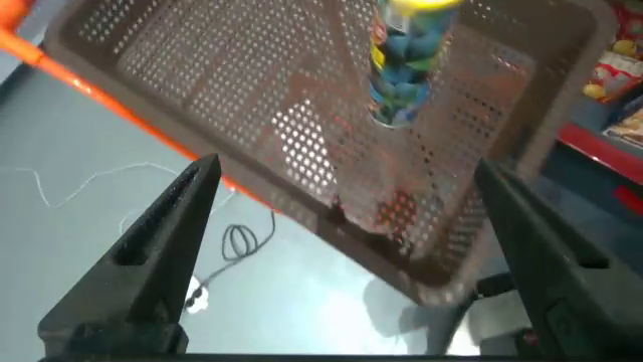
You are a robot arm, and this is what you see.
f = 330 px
The depth of the surface at 187,101 is 459 mm.
The surface at 89,63 lies at roughly 406 mm from the camera.
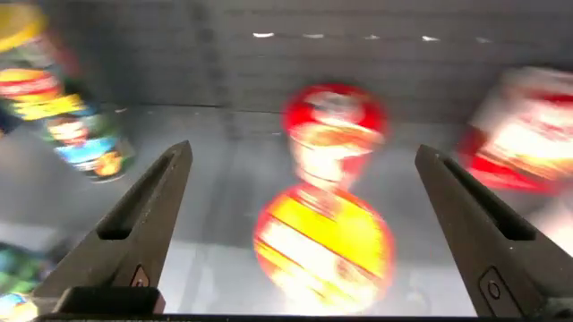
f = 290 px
The depth of the surface at 46,254 is 362 mm.
The surface at 129,165 lies at roughly 435 mm from the camera.
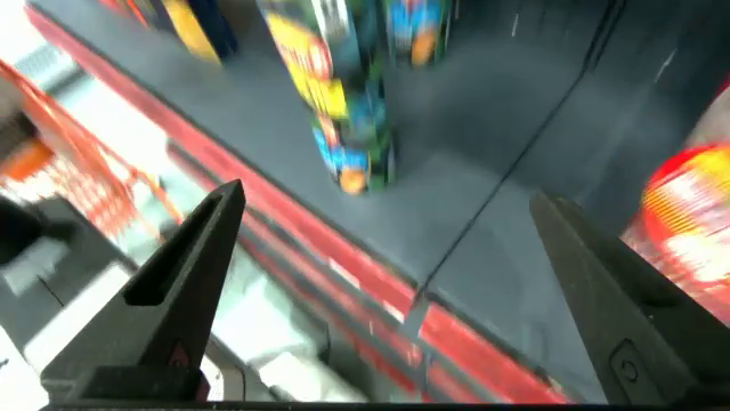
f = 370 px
The depth of the surface at 64,391 is 61 mm.
The surface at 285,372 lies at roughly 1193 mm from the camera.
